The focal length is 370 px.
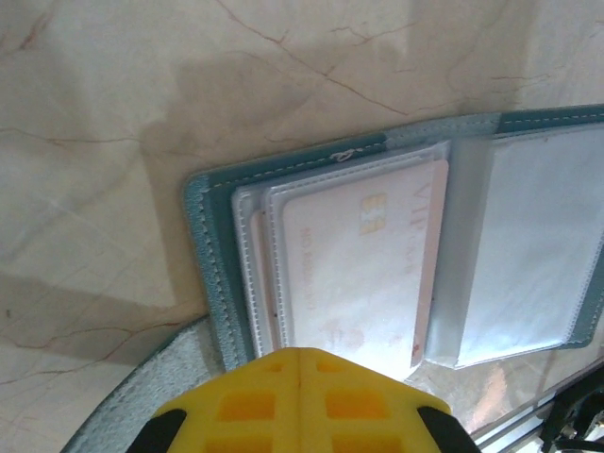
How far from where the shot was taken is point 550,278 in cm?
13.3

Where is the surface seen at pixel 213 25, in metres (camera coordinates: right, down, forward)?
(-0.017, -0.042, 0.076)

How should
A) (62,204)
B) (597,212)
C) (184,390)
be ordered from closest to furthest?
1. (62,204)
2. (184,390)
3. (597,212)

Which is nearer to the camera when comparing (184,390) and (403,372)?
(184,390)

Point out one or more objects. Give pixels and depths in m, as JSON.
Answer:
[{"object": "table", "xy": [95, 112], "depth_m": 0.073}, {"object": "open card holder", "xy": [209, 275], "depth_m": 0.094}, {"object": "credit card", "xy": [360, 275], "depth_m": 0.108}]

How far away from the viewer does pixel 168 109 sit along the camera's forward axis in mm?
79

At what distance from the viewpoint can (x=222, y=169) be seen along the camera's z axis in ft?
0.284

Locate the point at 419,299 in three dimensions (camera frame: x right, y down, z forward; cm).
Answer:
(4.2, 2.5, 12.7)

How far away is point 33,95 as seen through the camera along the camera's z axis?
0.220ft

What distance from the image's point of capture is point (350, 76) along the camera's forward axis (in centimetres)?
9.6

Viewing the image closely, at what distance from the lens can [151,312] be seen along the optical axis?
0.096 m

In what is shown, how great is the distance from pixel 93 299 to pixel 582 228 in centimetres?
15.4

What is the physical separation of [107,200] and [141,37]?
3.4 centimetres

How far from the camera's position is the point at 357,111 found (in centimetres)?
10.1

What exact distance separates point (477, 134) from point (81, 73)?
102 millimetres

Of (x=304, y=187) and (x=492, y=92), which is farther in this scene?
(x=492, y=92)

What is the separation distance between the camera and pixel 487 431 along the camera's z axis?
0.252 metres

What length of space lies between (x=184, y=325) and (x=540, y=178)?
11.4cm
